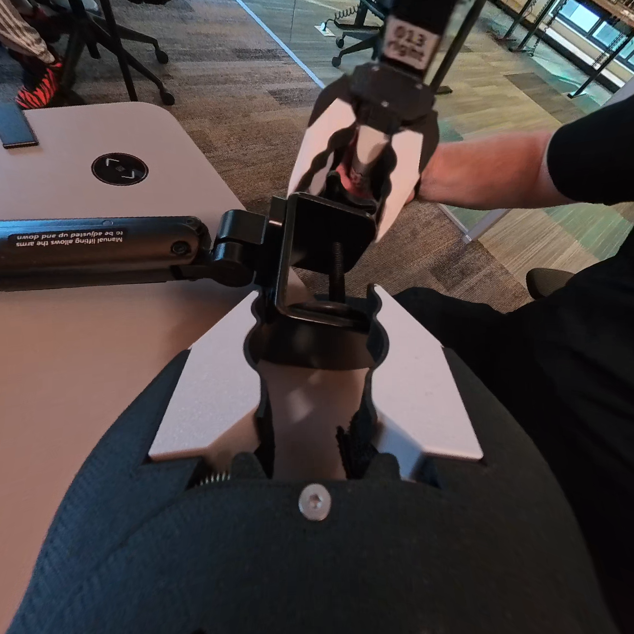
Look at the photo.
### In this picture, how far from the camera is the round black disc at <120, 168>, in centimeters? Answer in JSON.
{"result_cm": 19.8}

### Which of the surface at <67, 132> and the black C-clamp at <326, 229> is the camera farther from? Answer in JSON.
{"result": "surface at <67, 132>"}

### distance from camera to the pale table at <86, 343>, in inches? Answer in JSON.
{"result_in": 5.6}

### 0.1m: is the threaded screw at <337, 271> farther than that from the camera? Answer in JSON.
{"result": true}

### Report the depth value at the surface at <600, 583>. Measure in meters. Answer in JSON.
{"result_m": 0.249}

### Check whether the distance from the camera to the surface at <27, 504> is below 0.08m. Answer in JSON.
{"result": false}

